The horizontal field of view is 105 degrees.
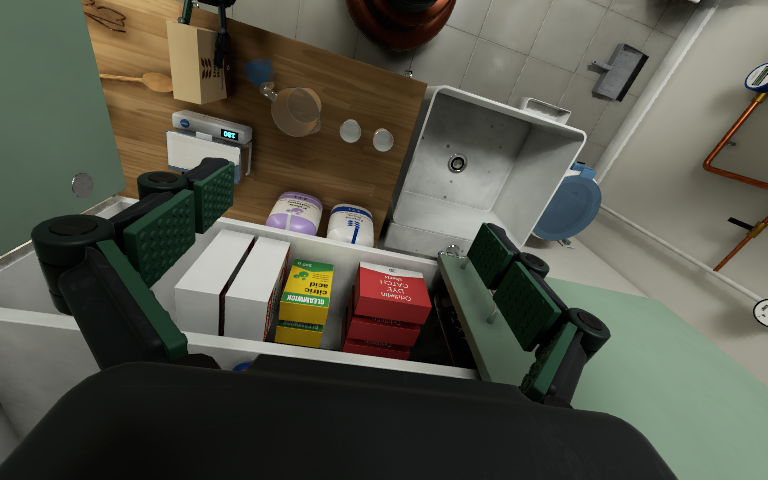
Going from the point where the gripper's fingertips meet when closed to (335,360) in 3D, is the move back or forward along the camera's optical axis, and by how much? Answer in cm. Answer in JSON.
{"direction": "forward", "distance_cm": 19.2}

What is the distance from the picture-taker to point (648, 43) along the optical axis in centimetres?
164.2

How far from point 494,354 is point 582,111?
198.1 cm

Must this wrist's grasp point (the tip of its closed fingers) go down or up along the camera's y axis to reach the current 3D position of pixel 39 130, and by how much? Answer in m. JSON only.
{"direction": "up", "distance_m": 0.110}

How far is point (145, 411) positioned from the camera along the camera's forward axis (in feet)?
0.114

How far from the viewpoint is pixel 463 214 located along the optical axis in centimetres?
137.8

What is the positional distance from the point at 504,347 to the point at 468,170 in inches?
42.51

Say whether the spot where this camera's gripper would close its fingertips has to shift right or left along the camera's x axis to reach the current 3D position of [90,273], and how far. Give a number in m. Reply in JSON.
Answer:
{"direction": "left", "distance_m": 0.063}

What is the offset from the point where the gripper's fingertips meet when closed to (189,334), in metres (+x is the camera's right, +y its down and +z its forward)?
(-0.208, 0.122, 0.167)

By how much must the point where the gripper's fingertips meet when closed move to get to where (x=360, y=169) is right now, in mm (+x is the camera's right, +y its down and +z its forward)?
(-67, -220, 825)

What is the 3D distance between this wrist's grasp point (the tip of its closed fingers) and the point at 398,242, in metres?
1.007

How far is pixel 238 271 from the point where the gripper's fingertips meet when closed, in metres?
0.383

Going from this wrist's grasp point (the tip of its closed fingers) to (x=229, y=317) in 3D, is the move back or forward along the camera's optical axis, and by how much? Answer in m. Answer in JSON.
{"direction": "forward", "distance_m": 0.254}

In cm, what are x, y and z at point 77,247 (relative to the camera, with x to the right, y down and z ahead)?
(-7.8, 0.2, 7.6)

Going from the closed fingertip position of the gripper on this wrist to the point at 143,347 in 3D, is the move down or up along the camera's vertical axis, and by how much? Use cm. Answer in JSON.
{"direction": "down", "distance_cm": 3.7}

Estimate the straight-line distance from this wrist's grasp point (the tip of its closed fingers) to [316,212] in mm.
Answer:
812

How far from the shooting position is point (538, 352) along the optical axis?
124 mm

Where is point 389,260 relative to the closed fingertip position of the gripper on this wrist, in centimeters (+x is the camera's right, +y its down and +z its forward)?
(2.2, 5.5, 41.7)

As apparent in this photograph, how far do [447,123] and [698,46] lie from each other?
57.98 inches

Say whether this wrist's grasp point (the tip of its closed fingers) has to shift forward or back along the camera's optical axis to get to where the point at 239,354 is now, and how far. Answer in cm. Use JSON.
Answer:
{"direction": "forward", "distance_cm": 17.3}
